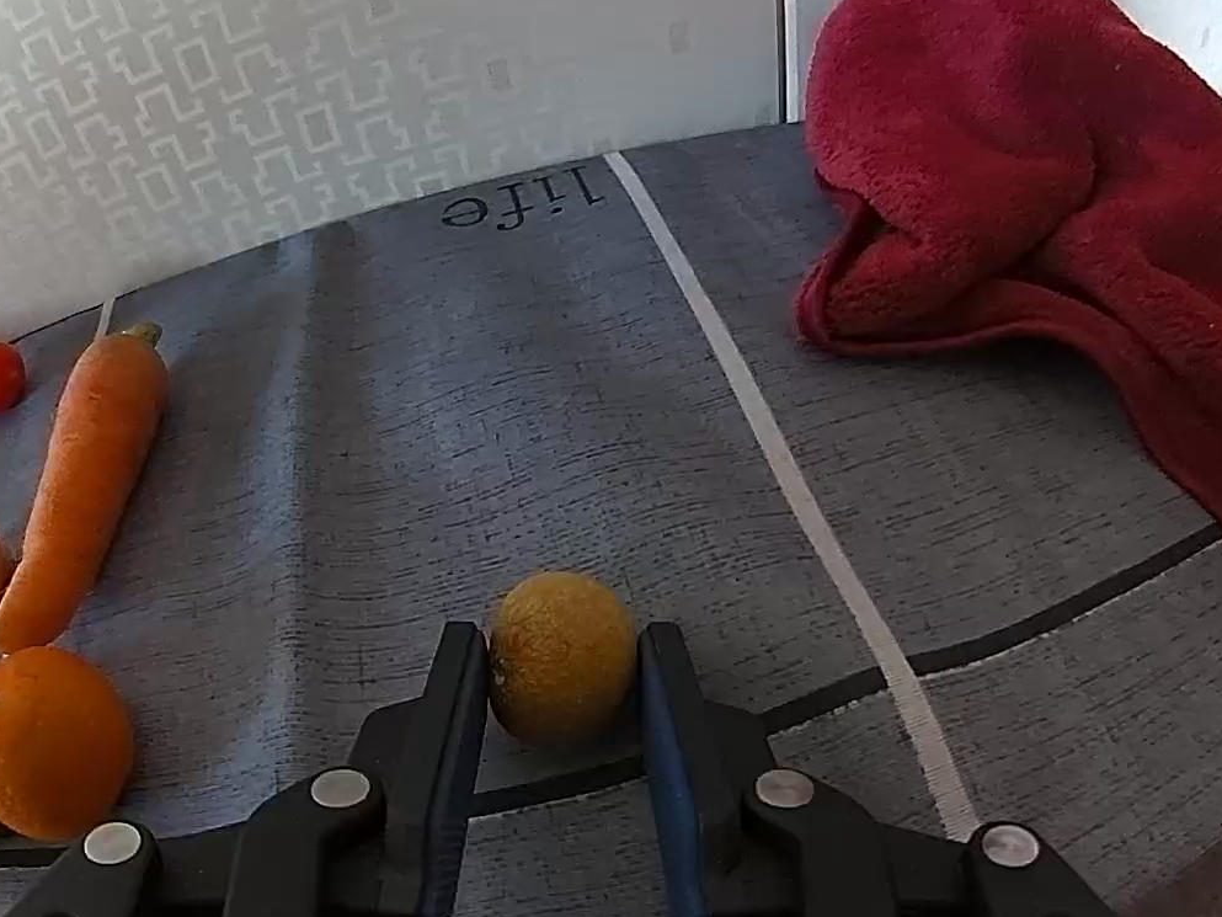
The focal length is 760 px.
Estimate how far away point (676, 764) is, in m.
0.085
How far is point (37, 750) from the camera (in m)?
0.104
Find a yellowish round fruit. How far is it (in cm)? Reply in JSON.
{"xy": [560, 672], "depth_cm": 10.9}
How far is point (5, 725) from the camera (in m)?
0.103
